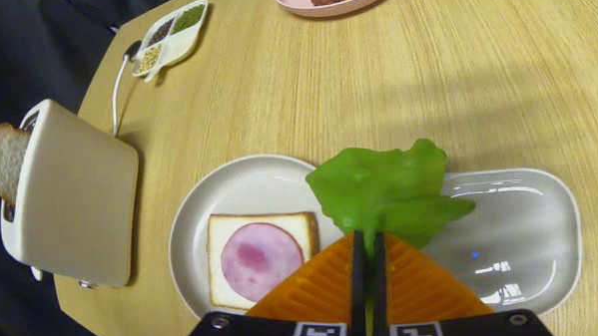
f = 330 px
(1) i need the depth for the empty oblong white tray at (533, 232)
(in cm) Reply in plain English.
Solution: It's about 19.6 cm away.
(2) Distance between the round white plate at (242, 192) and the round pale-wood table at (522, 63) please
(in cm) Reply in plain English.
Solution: I get 30.9 cm.
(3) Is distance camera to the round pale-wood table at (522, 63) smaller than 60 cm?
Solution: yes
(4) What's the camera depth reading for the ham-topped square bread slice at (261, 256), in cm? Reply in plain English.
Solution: The camera is 27.0 cm from the ham-topped square bread slice at (261, 256).
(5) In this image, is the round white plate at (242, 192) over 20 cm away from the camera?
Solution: yes
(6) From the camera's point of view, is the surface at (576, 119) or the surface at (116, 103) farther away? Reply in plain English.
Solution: The surface at (116, 103) is farther.
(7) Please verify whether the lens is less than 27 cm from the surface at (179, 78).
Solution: no
